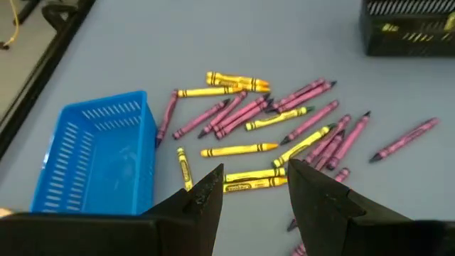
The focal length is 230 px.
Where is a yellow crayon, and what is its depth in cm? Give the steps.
Pixel: (257, 148)
Edge pixels: (200, 153), (278, 145)
Size in the image = sqrt((278 - 200)^2 + (153 - 145)^2) = 78 px
Real size ≈ 9.4 cm
Distance from the camera = focal length * real size / size in the image = 230 * 9.4 / 78 = 27.7 cm
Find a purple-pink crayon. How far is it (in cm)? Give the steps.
Pixel: (220, 105)
Edge pixels: (173, 137), (229, 99)
Size in the image = sqrt((229 - 173)^2 + (137 - 99)^2) = 68 px
Real size ≈ 9.0 cm
Distance from the camera = focal length * real size / size in the image = 230 * 9.0 / 68 = 30.4 cm
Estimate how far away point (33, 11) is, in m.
0.524
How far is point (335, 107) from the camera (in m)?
0.285
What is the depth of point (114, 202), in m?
0.273
